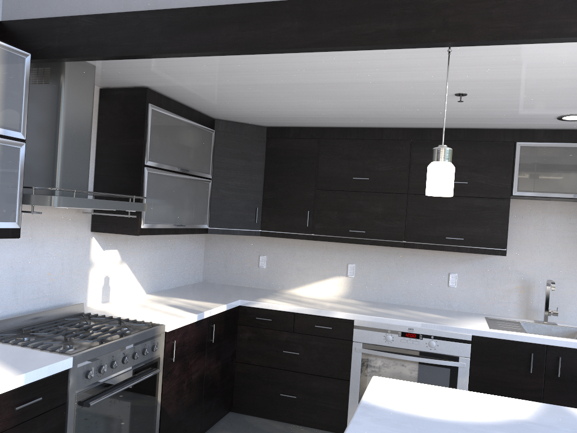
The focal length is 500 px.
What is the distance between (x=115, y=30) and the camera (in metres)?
2.21

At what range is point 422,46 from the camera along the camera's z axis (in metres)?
1.83

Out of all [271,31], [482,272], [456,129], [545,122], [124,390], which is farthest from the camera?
[482,272]

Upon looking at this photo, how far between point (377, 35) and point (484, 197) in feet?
7.02

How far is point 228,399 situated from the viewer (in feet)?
12.4

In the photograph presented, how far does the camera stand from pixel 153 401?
2.77m

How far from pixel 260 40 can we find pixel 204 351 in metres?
2.12

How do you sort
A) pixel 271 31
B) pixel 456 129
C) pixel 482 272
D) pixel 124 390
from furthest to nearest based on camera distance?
pixel 482 272, pixel 456 129, pixel 124 390, pixel 271 31

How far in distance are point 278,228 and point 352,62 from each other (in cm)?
198

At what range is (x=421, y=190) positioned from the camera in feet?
12.3

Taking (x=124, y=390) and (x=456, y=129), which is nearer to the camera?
(x=124, y=390)

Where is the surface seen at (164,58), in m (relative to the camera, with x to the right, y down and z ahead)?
(-0.62, -0.82, 2.48)

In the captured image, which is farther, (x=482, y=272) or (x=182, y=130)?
(x=482, y=272)

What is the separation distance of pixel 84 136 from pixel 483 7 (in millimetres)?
1996

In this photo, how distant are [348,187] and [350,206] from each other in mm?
152

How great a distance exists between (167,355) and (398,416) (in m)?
1.72

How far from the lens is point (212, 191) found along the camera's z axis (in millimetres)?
3946

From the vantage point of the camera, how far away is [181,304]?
3493mm

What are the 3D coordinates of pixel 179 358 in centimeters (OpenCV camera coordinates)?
(-66, 81, 302)

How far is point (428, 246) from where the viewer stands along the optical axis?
3.74 metres

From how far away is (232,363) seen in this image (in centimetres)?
381

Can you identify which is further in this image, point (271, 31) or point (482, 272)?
point (482, 272)

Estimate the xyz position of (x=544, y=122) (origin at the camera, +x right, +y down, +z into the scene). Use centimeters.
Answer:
(169, -67, 330)
